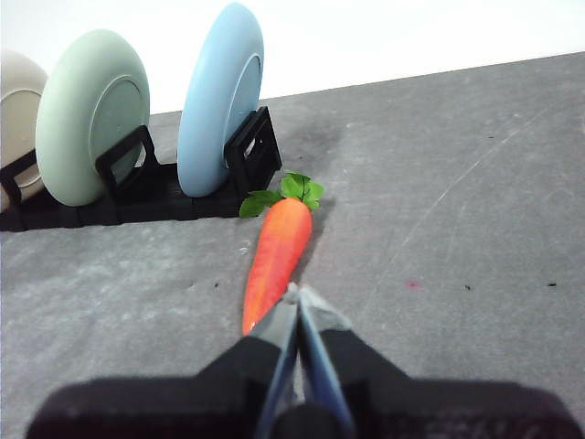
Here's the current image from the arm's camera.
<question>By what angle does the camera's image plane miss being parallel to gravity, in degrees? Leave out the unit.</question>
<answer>32</answer>
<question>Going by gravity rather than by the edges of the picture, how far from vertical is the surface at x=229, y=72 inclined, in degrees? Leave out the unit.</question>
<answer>12</answer>
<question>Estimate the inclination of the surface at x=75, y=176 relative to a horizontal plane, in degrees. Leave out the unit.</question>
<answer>57</answer>
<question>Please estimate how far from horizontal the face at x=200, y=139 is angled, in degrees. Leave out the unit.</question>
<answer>70</answer>
